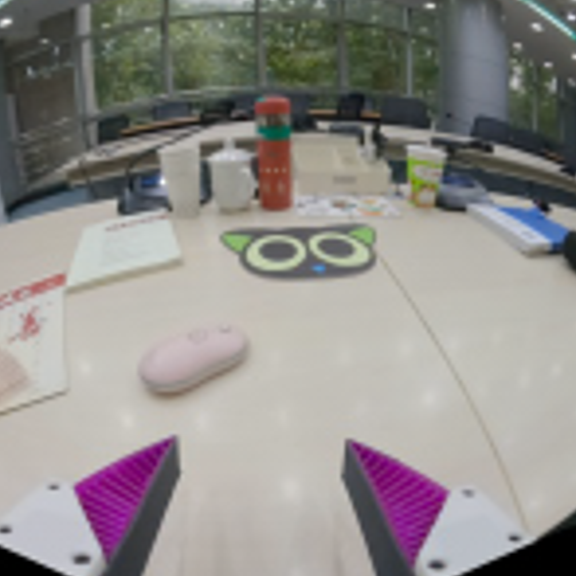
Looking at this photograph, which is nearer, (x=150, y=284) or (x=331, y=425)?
(x=331, y=425)

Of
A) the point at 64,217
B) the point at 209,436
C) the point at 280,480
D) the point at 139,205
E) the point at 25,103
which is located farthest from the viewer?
the point at 25,103

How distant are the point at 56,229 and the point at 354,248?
0.646 meters

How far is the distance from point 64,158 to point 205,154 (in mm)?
4167

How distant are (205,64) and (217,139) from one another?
3.769 metres

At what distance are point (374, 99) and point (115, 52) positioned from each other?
4.200 m

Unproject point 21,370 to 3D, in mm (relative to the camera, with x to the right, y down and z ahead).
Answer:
(-291, 85, 283)

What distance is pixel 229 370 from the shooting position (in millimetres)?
306

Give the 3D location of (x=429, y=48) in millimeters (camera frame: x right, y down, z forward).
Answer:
(2541, -4235, 4459)

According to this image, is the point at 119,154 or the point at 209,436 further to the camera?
the point at 119,154

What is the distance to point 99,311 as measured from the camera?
1.252 feet

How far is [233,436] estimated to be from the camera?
0.803ft

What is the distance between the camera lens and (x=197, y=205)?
641 mm

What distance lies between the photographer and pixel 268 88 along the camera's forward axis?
15.327ft

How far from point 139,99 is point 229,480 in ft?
17.898

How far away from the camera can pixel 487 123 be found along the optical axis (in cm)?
299.5

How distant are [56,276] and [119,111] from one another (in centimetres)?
504.5

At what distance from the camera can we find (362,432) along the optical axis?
0.249m

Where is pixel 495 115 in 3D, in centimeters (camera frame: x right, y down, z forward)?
(259.4, -217.9, 321.7)

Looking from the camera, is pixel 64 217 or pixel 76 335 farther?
pixel 64 217

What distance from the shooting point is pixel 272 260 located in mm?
480

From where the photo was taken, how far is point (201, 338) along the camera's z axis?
0.986ft

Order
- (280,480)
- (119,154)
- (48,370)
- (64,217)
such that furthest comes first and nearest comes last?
1. (119,154)
2. (64,217)
3. (48,370)
4. (280,480)
